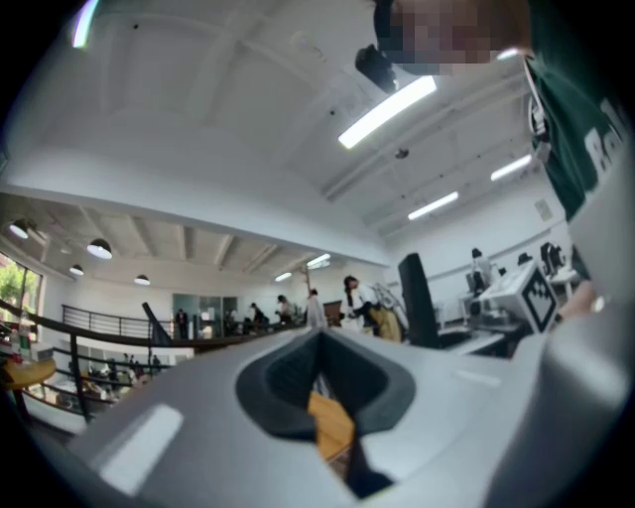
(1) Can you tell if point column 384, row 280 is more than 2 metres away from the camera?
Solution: Yes.
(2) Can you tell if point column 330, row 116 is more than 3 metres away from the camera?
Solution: No.
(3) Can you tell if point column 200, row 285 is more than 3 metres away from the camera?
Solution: Yes.
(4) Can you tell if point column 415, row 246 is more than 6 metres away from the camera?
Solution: No.
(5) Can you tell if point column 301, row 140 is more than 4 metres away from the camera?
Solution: No.
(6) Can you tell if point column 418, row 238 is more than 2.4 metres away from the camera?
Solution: Yes.
